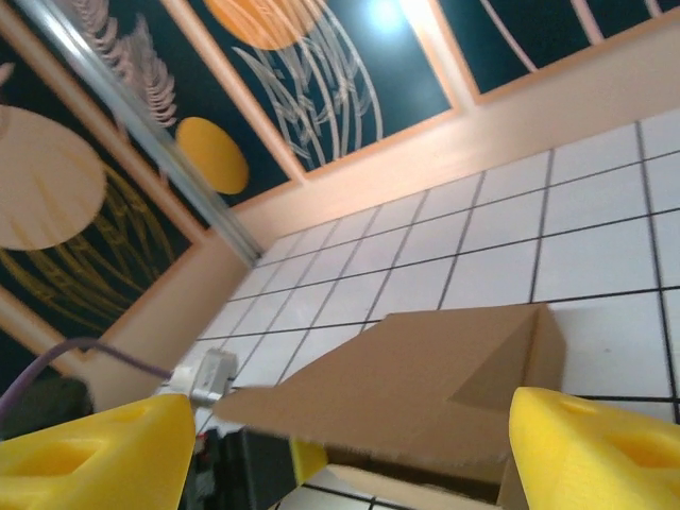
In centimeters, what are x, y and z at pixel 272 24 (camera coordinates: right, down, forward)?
(-10.2, -35.7, 63.5)

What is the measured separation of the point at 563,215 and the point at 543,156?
0.155 meters

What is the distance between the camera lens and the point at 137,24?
73.7cm

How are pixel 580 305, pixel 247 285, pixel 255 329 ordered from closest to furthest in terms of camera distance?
pixel 580 305
pixel 255 329
pixel 247 285

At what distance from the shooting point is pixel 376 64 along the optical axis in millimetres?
609

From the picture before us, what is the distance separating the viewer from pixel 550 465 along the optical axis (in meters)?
0.076

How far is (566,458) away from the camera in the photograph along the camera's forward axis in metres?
0.070

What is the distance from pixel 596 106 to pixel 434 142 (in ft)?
0.718

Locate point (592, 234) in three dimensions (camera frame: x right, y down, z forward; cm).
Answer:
(25.2, -2.5, 41.6)

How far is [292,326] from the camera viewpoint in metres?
0.619

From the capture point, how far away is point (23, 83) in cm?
74.5

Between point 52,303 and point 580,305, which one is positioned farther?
point 52,303

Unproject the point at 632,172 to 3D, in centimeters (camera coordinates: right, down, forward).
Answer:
(31.8, -9.4, 45.1)

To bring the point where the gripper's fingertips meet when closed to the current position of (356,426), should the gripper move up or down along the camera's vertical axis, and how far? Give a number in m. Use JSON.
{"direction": "down", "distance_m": 0.049}

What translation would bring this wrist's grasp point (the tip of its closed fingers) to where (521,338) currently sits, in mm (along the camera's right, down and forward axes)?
(126, 21, 202)

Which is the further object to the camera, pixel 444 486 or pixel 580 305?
pixel 580 305

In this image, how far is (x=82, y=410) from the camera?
255 millimetres

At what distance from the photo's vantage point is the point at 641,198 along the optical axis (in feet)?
1.361

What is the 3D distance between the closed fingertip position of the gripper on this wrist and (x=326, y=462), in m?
0.260

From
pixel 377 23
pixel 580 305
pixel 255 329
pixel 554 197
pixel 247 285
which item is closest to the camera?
pixel 580 305

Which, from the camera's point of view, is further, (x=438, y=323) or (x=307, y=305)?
(x=307, y=305)

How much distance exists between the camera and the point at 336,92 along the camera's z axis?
666mm

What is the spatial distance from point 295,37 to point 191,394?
0.542 metres

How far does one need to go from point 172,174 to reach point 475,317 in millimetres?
775

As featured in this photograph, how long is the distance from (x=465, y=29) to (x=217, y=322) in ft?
2.055

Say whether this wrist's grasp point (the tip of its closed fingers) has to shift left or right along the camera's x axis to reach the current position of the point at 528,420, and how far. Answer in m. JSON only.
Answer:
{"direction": "right", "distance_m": 0.036}

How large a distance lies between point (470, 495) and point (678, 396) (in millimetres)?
148
